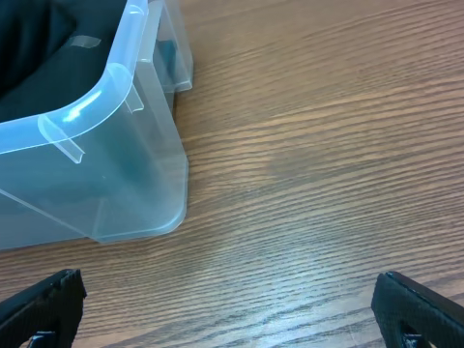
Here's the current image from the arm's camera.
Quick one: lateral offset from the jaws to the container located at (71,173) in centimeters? left 8.1
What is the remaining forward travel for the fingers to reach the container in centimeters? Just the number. 7.4
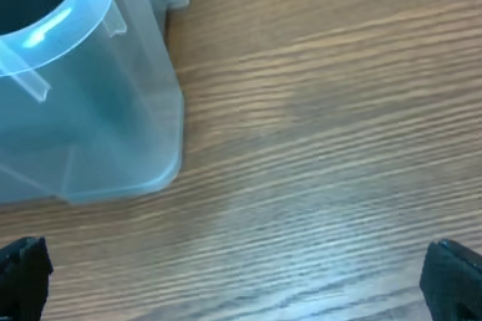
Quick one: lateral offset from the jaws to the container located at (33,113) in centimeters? left 8.1
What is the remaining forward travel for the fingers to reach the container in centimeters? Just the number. 7.3
